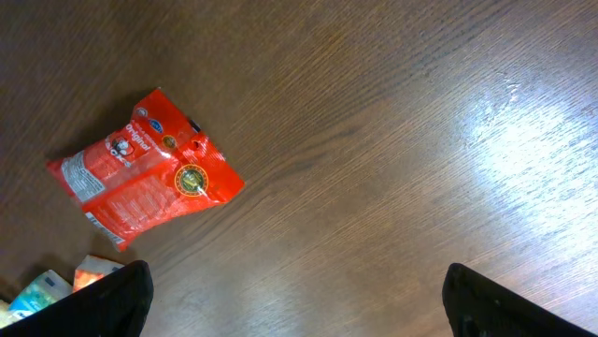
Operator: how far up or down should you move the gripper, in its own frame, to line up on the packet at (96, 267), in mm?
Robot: down: 169
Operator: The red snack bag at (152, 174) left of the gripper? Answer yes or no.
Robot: yes
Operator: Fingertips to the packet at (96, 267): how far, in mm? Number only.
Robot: 336
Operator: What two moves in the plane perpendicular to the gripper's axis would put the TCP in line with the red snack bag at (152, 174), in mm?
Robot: left: 122, down: 40
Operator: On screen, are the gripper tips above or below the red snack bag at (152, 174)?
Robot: below
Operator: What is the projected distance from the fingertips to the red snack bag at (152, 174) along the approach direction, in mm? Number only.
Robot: 157
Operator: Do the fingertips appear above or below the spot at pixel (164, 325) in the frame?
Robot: above
